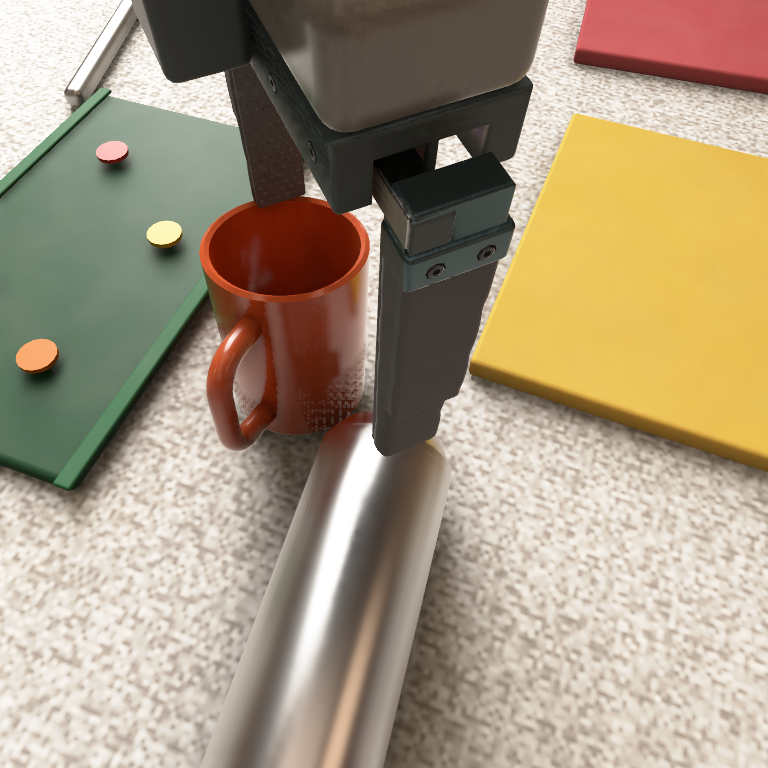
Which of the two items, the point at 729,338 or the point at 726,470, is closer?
the point at 726,470

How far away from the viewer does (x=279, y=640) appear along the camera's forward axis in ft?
0.797

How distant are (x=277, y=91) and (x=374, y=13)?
49mm

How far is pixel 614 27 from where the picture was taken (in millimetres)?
584

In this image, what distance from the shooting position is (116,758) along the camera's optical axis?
0.273 meters

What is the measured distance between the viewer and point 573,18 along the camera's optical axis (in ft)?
2.033

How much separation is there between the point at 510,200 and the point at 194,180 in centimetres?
37.5

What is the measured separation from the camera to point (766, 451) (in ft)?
1.125

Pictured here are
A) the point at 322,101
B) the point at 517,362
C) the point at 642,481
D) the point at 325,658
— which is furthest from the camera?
the point at 517,362

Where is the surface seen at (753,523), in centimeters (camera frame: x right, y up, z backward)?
(18.6, -7.0, -33.5)

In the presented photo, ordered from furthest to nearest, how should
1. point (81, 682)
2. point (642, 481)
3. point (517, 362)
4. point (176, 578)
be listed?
point (517, 362), point (642, 481), point (176, 578), point (81, 682)

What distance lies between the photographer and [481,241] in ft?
0.481

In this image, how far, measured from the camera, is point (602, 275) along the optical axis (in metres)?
0.413

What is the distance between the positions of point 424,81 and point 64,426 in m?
0.298

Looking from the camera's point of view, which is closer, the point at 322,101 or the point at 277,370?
the point at 322,101

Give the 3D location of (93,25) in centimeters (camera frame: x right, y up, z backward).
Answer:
(-26.3, 32.5, -60.2)

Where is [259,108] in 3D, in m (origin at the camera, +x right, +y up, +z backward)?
(-0.051, 0.112, -0.270)

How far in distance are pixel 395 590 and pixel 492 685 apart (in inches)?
2.94

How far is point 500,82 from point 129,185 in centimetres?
39.2

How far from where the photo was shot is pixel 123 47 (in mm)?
582

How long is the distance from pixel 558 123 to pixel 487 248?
1.414 ft

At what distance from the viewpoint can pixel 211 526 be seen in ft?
1.086

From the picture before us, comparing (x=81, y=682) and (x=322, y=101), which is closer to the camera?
(x=322, y=101)
